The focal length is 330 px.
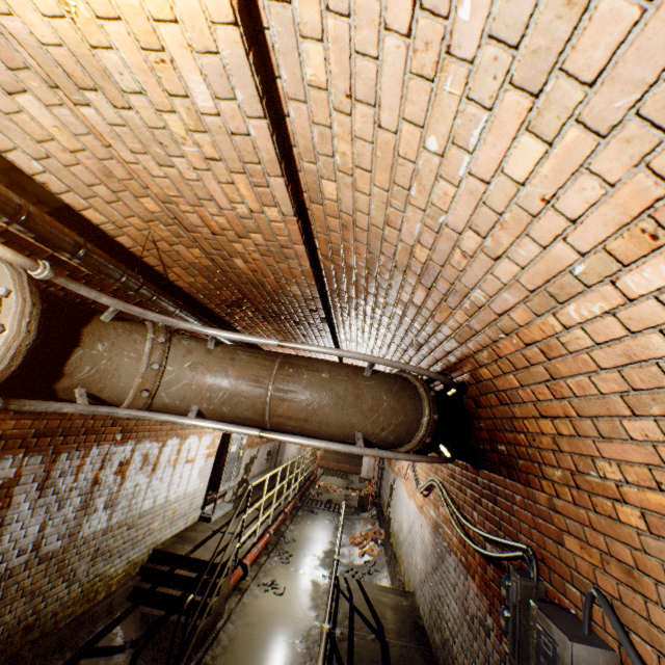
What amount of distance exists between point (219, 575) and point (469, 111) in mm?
7039

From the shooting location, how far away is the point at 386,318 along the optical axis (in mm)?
3055

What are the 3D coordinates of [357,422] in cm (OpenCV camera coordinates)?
(14, 50, 185)

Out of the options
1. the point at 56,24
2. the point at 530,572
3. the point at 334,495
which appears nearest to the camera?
the point at 56,24

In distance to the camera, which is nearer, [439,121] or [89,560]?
[439,121]

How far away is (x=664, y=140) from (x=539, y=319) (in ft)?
2.62

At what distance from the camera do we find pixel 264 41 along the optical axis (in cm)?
109

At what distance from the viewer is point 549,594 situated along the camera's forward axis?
6.77 ft

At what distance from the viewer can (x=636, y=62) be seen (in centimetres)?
64

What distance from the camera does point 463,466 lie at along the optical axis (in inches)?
141

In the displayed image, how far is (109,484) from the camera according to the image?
177 inches

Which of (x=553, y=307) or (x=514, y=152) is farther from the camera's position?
(x=553, y=307)

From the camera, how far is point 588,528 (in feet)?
5.48

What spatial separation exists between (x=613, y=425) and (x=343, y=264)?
1.79 m

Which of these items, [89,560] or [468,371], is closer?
[468,371]

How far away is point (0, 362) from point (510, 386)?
233cm

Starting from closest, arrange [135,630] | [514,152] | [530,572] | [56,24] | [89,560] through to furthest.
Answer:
[514,152] < [56,24] < [530,572] < [89,560] < [135,630]

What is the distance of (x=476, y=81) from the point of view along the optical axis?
0.88 meters

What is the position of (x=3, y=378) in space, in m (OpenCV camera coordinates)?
(-1.16, 0.16, 1.17)

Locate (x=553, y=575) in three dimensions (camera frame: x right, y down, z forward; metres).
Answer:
(1.34, 1.48, 2.03)

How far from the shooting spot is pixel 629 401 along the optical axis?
1.18 m

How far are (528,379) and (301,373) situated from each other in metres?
1.20

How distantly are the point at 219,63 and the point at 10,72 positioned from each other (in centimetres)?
96
